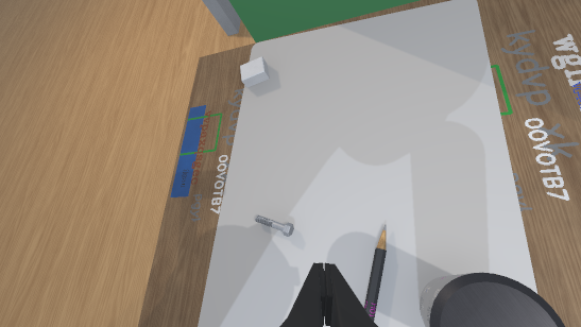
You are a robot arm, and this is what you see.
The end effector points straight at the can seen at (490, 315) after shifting 0.07 metres right and 0.01 metres down.
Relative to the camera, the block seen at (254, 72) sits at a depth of 0.40 metres.
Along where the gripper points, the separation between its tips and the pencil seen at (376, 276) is 0.10 metres.
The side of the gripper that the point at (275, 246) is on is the left.
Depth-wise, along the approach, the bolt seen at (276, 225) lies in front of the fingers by 0.16 metres.
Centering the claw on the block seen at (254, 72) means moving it 0.09 metres left and 0.09 metres up.
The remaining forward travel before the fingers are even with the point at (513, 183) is 0.13 metres.
